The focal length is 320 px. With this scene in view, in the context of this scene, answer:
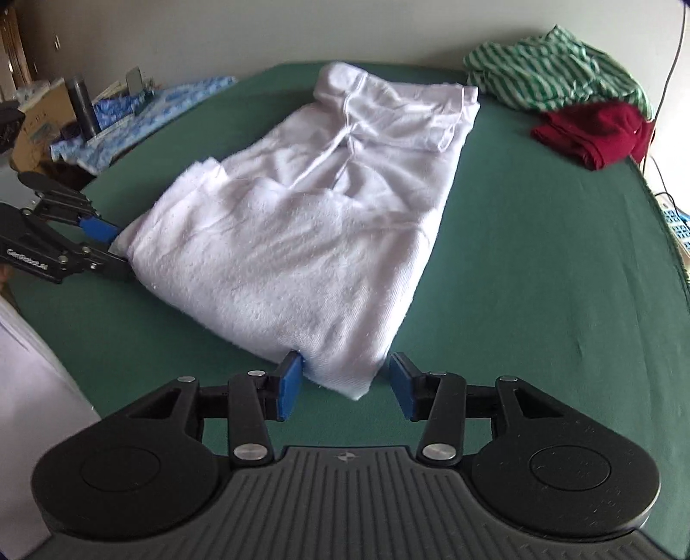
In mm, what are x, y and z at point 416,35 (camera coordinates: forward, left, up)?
(524, -157, 532)

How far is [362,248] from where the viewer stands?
178 millimetres

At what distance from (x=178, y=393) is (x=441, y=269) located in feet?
0.587

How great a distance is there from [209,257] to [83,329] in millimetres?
142

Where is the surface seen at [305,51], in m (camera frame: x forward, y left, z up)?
(0.641, 0.094, 0.577)

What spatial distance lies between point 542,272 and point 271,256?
187 mm

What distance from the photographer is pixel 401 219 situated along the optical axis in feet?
0.644

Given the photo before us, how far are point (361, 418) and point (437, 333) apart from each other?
0.066 meters

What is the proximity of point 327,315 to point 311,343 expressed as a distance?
0.054 feet

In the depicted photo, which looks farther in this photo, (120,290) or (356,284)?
(120,290)

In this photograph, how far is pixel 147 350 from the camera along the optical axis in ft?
0.609

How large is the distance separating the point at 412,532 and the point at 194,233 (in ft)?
0.716

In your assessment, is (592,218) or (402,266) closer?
(402,266)

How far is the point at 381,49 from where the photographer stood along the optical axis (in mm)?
579

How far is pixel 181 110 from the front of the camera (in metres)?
0.606

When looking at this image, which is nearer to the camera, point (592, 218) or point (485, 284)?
point (485, 284)

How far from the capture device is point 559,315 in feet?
0.581

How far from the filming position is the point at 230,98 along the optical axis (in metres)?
0.512

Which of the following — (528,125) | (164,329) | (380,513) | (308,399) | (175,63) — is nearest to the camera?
(380,513)

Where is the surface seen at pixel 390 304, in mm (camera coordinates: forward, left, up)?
(153, -23, -11)

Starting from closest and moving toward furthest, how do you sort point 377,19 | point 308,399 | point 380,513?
1. point 380,513
2. point 308,399
3. point 377,19

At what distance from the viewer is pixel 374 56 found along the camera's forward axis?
0.598m

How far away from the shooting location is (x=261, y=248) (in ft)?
0.594
